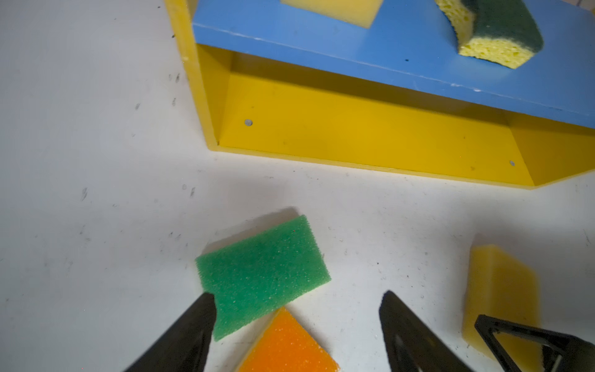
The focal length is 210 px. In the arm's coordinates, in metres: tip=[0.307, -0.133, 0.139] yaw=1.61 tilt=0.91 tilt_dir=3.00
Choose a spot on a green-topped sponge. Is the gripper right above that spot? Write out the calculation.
Green-topped sponge: at (262, 276)
Where the gripper would land: (267, 292)
Gap right in the picture ≈ -0.006 m
Gap up in the picture ≈ 0.012 m
Picture right, in the arm's axes = (cos(yaw), sin(yaw)) = (cos(1.61), sin(1.61)) = (-0.039, 0.999)
Picture up, in the arm's axes = (-sin(yaw), cos(yaw)) = (-0.999, -0.039)
Move = gap right × picture right + gap up × picture up = -0.006 × (-0.039, 0.999) + 0.012 × (-0.999, -0.039) = (-0.012, -0.006) m
New position = tip + move = (0.307, -0.133) + (-0.012, -0.006) = (0.295, -0.139) m
Length of the move = √((-0.012)² + (-0.006)²) = 0.013 m
Lined up (within 0.02 m)? 0.013 < 0.02, so yes
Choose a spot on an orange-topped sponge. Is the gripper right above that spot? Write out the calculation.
Orange-topped sponge: at (287, 344)
Where the gripper would land: (267, 292)
Gap right in the picture ≈ 0.019 m
Gap up in the picture ≈ -0.038 m
Picture right, in the arm's axes = (cos(yaw), sin(yaw)) = (cos(1.61), sin(1.61)) = (-0.039, 0.999)
Picture up, in the arm's axes = (-sin(yaw), cos(yaw)) = (-0.999, -0.039)
Move = gap right × picture right + gap up × picture up = 0.019 × (-0.039, 0.999) + (-0.038) × (-0.999, -0.039) = (0.037, 0.020) m
New position = tip + move = (0.307, -0.133) + (0.037, 0.020) = (0.344, -0.113) m
Length of the move = √(0.037² + 0.020²) = 0.042 m
Lined up (within 0.02 m)? 0.042 ≥ 0.02, so no
